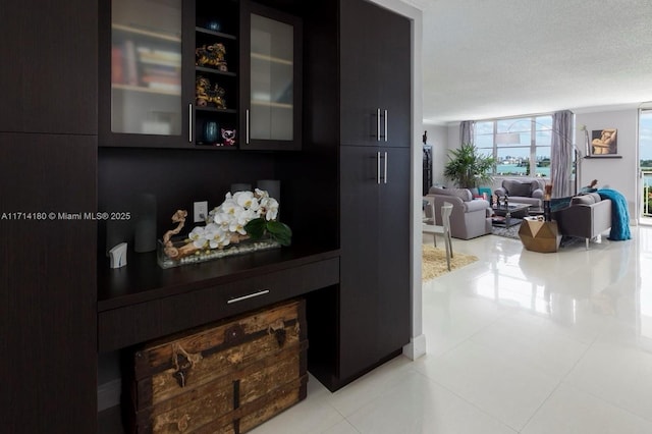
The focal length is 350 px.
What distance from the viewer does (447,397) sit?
1.92 meters

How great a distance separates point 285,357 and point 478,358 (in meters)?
1.34

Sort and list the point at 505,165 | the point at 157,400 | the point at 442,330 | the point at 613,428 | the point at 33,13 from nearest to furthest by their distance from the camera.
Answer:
1. the point at 33,13
2. the point at 157,400
3. the point at 613,428
4. the point at 442,330
5. the point at 505,165

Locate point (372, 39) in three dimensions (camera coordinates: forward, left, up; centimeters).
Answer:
(194, -26, 98)

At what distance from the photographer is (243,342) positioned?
5.30ft

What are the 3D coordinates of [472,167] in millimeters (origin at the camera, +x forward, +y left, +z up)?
(9797, -4069, 1375)

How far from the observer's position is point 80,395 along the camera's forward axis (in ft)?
3.84

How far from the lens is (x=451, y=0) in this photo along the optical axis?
248 centimetres

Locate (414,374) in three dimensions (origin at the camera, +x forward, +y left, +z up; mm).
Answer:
(2137, -535, -956)

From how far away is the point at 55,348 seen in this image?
1.12m

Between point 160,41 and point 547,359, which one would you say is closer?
point 160,41

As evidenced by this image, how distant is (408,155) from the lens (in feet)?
7.23

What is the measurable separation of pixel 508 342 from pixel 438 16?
2.56 meters

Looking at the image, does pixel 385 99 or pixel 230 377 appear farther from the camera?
pixel 385 99

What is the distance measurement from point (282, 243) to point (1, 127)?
3.87 feet

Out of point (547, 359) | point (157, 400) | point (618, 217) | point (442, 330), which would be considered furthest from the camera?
point (618, 217)

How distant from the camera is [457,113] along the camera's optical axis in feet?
29.3

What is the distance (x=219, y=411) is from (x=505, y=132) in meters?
10.6

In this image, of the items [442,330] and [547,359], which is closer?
[547,359]

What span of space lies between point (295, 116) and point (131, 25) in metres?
0.87

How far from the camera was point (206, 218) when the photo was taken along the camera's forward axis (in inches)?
76.6

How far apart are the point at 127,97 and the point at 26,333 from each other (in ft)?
3.13

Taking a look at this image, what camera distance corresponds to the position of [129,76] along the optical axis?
148cm
